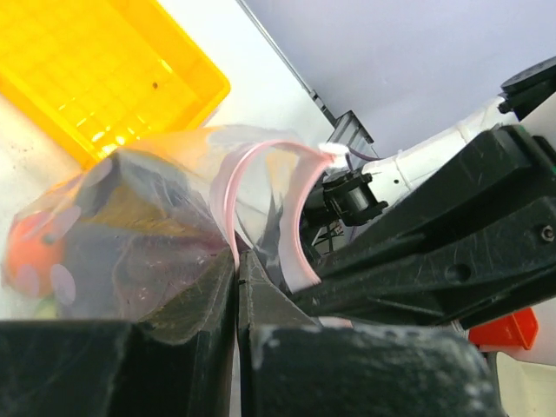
Operator: From the camera, how far is the surface at (200, 55)? No need to be exact.
Robot: 21 inches
Operator: depth of the surface at (77, 61)
No need to be exact.
Robot: 19 inches
Operator: Estimate the camera's range to the surface at (555, 265). No need to be exact.
Robot: 6 inches
Operator: Camera distance of the surface at (401, 125)? No need to be exact.
Robot: 33 inches
Operator: Camera-to-surface at (382, 155) range? No need to be exact.
Robot: 35 inches
Operator: In this picture, how far from the camera is the surface at (44, 155)? No need to be exact.
Robot: 16 inches
Operator: the depth at the surface at (198, 319)? No need to be exact.
Robot: 3 inches
